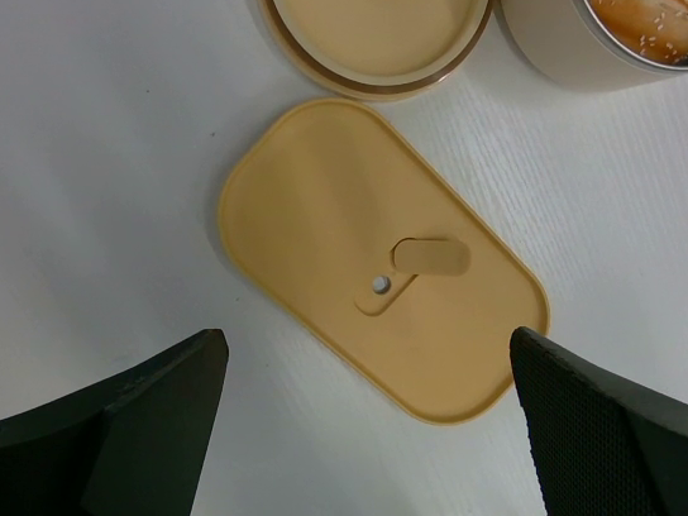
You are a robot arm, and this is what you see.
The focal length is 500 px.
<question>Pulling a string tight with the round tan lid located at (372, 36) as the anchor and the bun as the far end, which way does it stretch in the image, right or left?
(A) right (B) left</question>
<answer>(A) right</answer>
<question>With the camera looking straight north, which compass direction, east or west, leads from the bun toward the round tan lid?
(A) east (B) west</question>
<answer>(B) west</answer>
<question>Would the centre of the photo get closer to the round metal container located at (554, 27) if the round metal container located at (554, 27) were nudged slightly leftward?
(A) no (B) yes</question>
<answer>(B) yes</answer>
